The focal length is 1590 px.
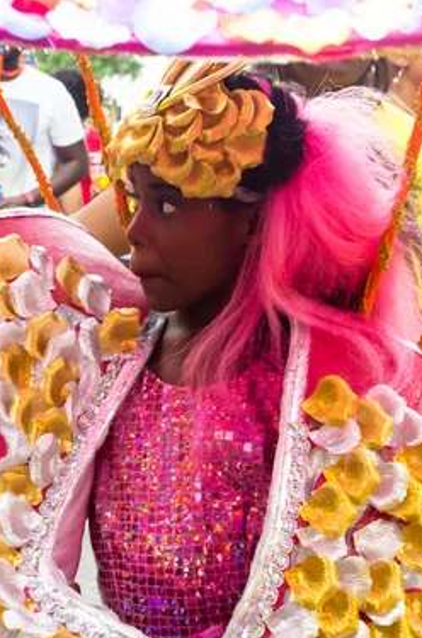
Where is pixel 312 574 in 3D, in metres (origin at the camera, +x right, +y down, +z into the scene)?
(0.12, 0.30, 1.84)

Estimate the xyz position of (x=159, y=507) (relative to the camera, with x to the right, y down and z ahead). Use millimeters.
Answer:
(-66, 241, 2019)

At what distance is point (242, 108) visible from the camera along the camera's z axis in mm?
1941

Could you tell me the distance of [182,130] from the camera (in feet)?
6.30

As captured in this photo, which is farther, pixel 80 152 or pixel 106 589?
pixel 80 152

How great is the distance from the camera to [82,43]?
145cm

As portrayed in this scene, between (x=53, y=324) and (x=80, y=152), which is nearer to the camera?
(x=53, y=324)

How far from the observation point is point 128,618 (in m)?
2.06

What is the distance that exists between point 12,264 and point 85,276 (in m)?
0.10

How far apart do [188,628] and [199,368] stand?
13.1 inches

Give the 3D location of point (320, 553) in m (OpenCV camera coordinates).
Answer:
(0.13, 0.27, 1.84)

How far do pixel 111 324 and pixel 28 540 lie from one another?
1.06 feet

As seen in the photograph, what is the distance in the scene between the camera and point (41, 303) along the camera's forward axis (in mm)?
2095

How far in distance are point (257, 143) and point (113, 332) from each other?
35 centimetres

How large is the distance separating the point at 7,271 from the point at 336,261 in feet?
1.42

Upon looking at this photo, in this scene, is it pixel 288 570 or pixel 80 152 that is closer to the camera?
pixel 288 570

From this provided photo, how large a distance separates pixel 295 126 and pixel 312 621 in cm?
63

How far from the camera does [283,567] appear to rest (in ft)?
6.10

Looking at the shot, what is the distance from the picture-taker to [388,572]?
1.86m

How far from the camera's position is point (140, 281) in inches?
82.4

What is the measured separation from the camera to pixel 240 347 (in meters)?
2.03
